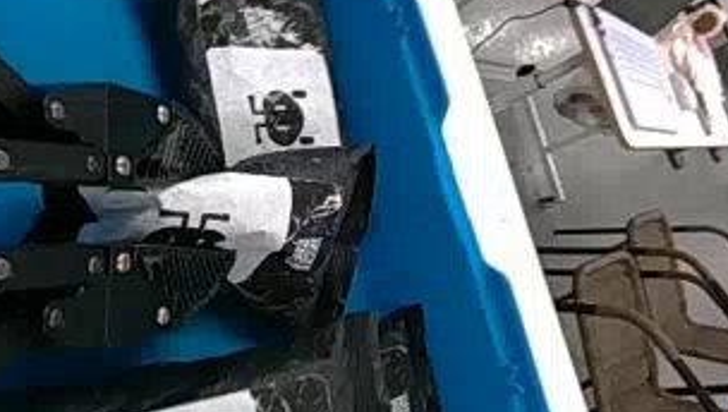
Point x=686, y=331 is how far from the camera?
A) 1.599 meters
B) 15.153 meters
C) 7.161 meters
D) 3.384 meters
A
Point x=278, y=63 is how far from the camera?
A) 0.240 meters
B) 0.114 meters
A
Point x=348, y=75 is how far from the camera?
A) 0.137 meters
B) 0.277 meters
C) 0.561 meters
B
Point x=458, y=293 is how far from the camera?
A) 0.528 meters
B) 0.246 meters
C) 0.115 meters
B
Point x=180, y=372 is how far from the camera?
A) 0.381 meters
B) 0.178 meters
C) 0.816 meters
B
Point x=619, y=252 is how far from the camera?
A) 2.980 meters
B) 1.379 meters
B
